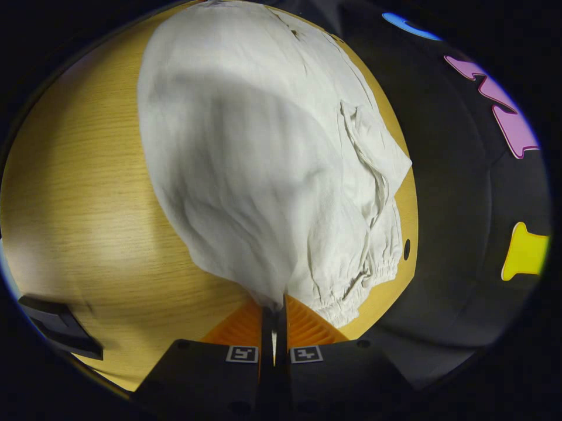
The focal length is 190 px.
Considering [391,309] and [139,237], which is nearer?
[139,237]

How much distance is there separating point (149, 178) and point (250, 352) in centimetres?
12.2

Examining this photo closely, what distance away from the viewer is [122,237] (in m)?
0.084

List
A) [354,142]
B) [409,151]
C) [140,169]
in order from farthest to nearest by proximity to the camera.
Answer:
[409,151]
[354,142]
[140,169]

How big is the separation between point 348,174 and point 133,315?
9.69 inches

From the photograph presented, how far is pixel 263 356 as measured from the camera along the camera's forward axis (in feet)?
0.201

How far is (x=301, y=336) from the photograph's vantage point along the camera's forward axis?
0.261 feet

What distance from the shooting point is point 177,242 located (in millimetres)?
106

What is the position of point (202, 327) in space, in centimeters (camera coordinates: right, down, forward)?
(-5.9, 10.2, 10.8)

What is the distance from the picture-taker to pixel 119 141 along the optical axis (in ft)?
0.262

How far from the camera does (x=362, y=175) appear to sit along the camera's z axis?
209 millimetres

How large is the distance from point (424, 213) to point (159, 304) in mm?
596

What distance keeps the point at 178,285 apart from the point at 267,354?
3.06 inches

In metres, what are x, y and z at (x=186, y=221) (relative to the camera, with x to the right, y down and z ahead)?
(-0.059, 0.008, 0.107)

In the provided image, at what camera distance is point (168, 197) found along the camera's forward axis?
0.333ft

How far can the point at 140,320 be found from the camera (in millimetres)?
81

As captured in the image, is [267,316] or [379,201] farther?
[379,201]
